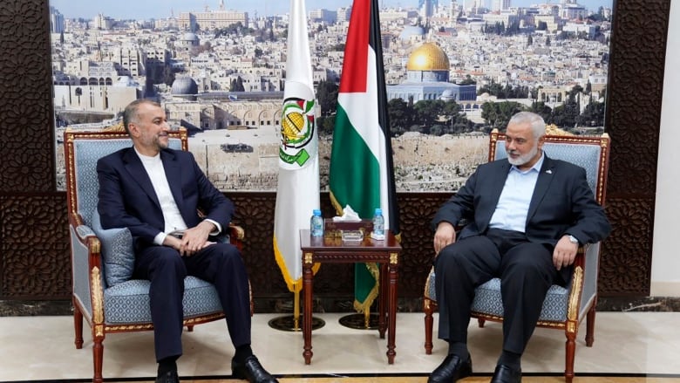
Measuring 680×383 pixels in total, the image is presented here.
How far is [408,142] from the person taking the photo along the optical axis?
4.42 meters

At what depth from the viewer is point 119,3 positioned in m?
4.27

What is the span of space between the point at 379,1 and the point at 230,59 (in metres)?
0.91

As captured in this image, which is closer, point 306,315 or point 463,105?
point 306,315

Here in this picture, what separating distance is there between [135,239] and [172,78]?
1199 millimetres

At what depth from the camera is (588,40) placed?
4.39m

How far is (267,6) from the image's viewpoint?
4305 mm

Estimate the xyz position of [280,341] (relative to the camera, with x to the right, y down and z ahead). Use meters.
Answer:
(-0.31, 0.78, 3.98)

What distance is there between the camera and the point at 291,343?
13.0ft

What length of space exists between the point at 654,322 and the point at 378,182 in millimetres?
1818

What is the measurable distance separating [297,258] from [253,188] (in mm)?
561

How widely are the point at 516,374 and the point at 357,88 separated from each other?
169 cm

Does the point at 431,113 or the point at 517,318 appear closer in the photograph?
the point at 517,318

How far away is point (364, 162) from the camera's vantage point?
4.11 m

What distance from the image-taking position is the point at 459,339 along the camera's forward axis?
11.3 ft

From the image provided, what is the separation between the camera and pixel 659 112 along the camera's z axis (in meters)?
4.39

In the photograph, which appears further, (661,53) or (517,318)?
(661,53)

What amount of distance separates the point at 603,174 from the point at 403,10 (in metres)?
1.44

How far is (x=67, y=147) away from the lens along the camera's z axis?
12.3ft

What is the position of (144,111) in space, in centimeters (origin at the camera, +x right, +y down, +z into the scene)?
(-94, -38, 364)

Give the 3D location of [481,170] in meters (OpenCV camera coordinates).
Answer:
(0.72, -0.11, 3.89)
